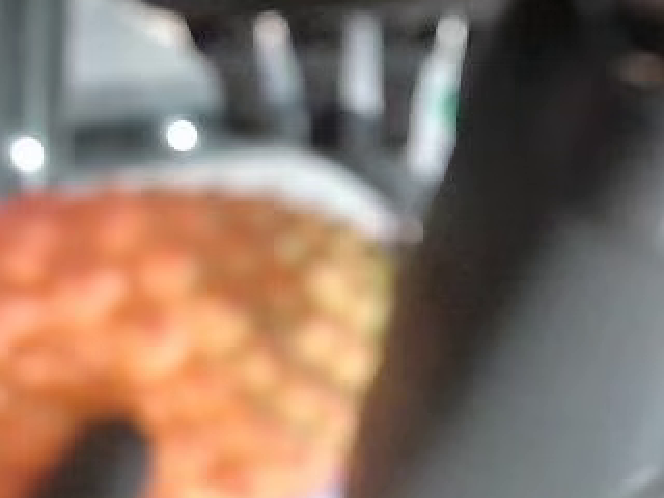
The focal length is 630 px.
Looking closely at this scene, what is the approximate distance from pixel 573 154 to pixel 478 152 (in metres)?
0.010

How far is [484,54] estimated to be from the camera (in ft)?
0.187

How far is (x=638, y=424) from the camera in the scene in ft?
0.193

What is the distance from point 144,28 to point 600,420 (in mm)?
357

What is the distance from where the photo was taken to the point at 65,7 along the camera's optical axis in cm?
31.8

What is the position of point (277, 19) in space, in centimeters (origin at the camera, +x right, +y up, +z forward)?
(-0.8, 3.3, 9.0)

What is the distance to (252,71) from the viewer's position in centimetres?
14.0

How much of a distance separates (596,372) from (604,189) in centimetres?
1.8

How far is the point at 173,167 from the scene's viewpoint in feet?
1.533

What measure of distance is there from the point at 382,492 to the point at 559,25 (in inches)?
2.55

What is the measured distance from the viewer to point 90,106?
0.377 meters

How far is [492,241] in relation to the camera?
56 millimetres

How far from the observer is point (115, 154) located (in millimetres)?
423

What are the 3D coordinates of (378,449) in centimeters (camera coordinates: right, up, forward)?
(0.6, -2.7, 8.7)

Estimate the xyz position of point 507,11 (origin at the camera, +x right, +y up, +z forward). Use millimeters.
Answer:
(16, 21, 55)

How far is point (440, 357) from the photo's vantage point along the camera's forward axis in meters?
0.068
